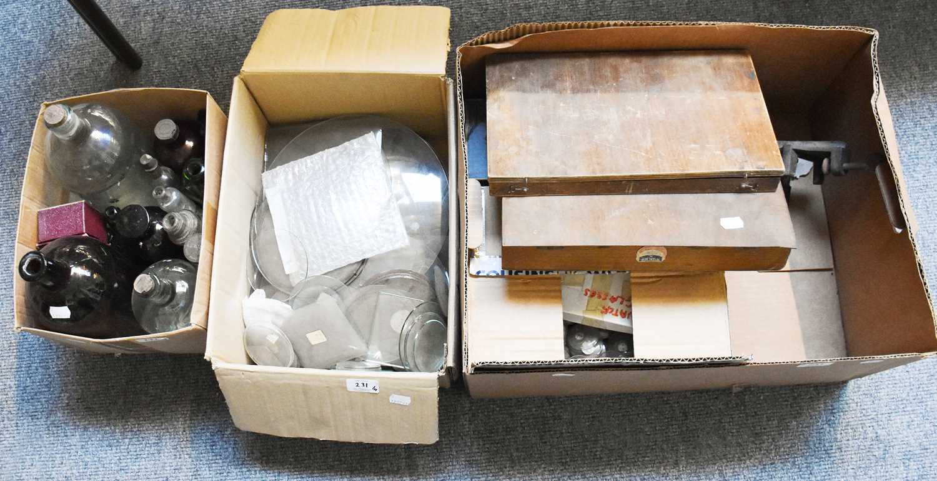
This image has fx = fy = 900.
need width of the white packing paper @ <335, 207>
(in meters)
about 0.18 m
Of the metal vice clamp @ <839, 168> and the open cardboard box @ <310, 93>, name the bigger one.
the open cardboard box
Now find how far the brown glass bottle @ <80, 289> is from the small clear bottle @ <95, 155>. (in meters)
about 0.20 m
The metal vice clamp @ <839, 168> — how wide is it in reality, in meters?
about 0.11 m
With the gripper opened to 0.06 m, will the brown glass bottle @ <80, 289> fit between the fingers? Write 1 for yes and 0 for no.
0
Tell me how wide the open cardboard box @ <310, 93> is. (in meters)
about 0.34 m
